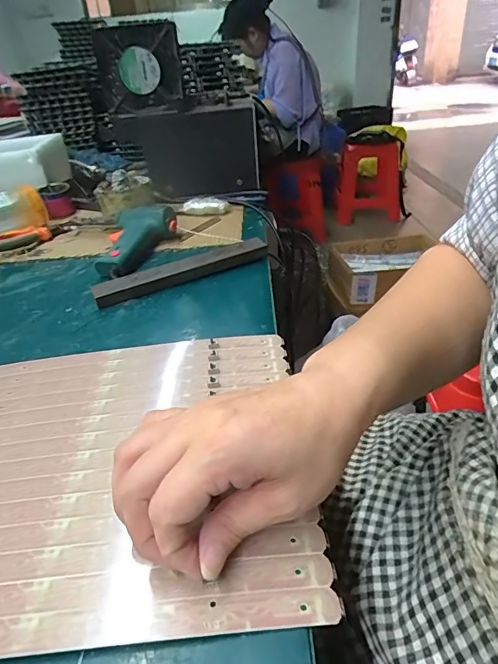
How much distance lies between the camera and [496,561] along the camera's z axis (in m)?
0.24

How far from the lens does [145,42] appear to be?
711 mm

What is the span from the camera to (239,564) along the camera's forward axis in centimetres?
23.3

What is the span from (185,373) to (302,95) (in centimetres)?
270.2

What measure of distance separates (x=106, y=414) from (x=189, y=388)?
0.07m

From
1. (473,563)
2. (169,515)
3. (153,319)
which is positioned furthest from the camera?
(153,319)

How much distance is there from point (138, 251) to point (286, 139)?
7.303 ft

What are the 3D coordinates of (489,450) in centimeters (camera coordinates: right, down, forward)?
(17.0, 8.4, 31.9)

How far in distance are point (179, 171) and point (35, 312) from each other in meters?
0.41

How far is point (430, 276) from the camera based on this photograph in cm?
34.1

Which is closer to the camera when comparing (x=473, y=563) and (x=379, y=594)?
(x=473, y=563)

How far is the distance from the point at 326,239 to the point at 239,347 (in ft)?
8.11

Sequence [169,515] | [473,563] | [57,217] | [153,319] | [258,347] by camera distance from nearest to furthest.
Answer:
[169,515]
[473,563]
[258,347]
[153,319]
[57,217]

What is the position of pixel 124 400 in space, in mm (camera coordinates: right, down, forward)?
(-97, 53, 350)

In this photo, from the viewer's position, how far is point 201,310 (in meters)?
0.47

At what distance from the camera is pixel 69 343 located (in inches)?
17.43

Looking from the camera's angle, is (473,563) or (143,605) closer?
(143,605)

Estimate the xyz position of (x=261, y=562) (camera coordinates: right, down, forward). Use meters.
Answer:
(0.007, 0.119, 0.233)

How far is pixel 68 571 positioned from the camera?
237 millimetres

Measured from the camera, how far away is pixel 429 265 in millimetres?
358

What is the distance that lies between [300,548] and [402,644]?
9.8cm

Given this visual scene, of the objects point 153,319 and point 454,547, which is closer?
point 454,547

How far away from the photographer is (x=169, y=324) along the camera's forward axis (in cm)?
45.0
